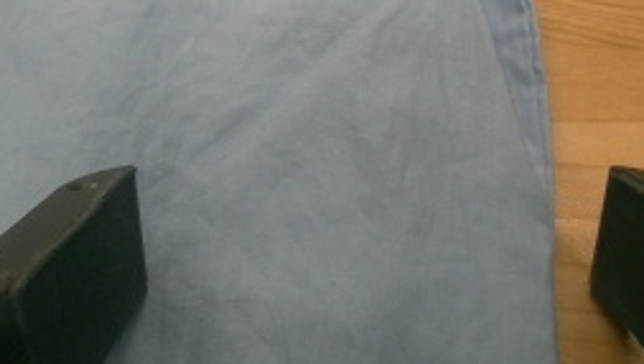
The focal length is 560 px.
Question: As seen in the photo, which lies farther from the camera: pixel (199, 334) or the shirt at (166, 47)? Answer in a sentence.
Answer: Checking pixel (199, 334) against the shirt at (166, 47), the farther from the camera turns out to be the shirt at (166, 47).

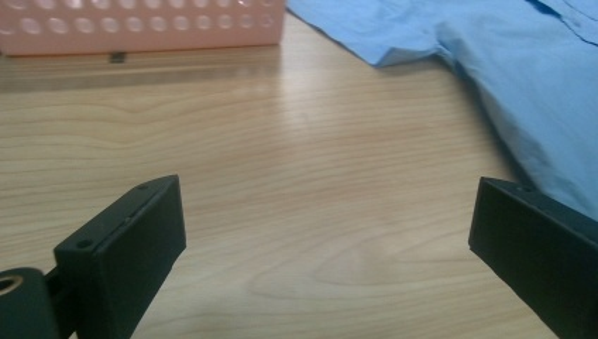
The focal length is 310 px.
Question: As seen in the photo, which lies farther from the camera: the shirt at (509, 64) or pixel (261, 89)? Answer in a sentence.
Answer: Checking the shirt at (509, 64) against pixel (261, 89), the farther from the camera turns out to be the shirt at (509, 64).

